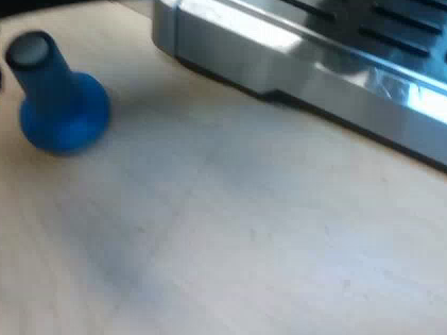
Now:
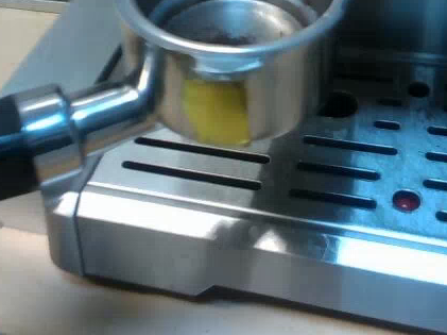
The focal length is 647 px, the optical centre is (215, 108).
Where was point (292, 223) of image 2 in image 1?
[350, 54]
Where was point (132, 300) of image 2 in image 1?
[208, 85]
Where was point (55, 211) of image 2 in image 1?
[162, 0]
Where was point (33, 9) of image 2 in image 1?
out of view
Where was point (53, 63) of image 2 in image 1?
out of view
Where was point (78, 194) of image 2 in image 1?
out of view
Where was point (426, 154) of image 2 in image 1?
out of view
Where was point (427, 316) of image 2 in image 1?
[442, 153]
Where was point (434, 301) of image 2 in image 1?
out of view
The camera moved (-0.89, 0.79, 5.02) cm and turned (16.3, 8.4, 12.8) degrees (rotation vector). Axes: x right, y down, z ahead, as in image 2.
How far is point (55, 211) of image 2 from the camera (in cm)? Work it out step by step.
Match in image 1: (162, 0)
Lens distortion: small
Without the rotation = (162, 0) rotated by (-16.3, -8.4, -12.8) degrees = (63, 209)
Parallax in x = 63 - 55 = 8 px, too small to triangulate
Depth ~ 29.5 cm
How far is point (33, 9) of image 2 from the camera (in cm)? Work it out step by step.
Match in image 1: out of view, so can't triangulate
Depth ~ 50.3 cm
